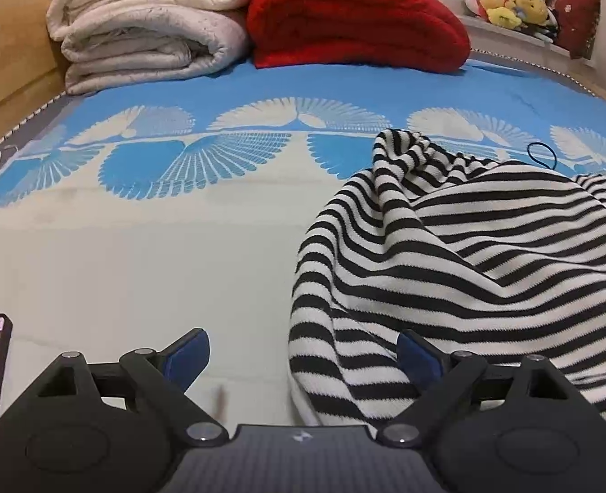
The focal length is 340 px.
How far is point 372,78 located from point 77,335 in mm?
706

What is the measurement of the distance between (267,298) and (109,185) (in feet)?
0.92

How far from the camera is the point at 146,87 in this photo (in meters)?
0.68

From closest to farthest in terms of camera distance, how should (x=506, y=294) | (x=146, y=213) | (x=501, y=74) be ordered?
(x=506, y=294)
(x=146, y=213)
(x=501, y=74)

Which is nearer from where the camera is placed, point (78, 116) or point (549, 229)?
point (549, 229)

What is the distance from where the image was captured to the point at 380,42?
0.70 m

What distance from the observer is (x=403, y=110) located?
1.727 feet

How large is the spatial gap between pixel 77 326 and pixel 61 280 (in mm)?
69

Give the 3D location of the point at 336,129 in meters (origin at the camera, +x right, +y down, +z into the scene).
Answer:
(0.048, -0.168, 0.461)

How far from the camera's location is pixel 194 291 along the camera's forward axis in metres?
0.26

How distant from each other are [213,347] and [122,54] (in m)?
0.85

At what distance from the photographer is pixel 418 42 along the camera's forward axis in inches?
27.19

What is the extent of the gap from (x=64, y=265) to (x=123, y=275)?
8.3 centimetres

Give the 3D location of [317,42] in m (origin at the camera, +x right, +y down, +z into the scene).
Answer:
(0.034, -0.501, 0.713)

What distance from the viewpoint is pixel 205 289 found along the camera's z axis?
0.841ft

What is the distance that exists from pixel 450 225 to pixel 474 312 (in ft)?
0.25

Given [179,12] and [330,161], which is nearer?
[330,161]

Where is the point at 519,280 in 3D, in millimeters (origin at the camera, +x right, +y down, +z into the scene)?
(140, 21, 184)

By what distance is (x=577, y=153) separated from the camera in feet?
1.48

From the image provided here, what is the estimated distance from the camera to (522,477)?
38 mm

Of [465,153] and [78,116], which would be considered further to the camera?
[78,116]

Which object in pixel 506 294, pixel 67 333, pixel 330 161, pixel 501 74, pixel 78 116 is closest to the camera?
pixel 506 294

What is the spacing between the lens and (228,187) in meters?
0.36
